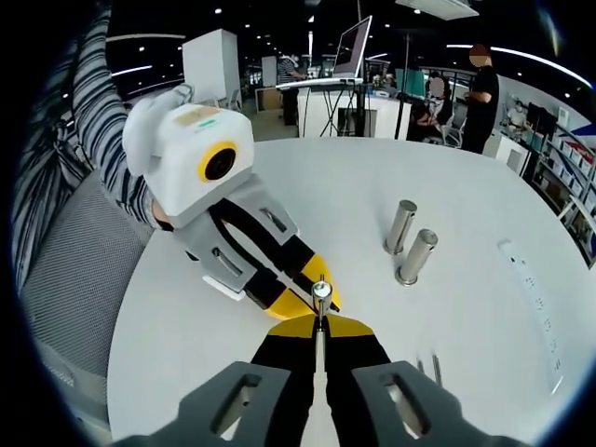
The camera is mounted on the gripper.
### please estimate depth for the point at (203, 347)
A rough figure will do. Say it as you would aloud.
fourteen centimetres

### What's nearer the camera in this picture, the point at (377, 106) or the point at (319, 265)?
the point at (319, 265)

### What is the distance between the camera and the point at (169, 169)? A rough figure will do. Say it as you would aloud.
eight centimetres

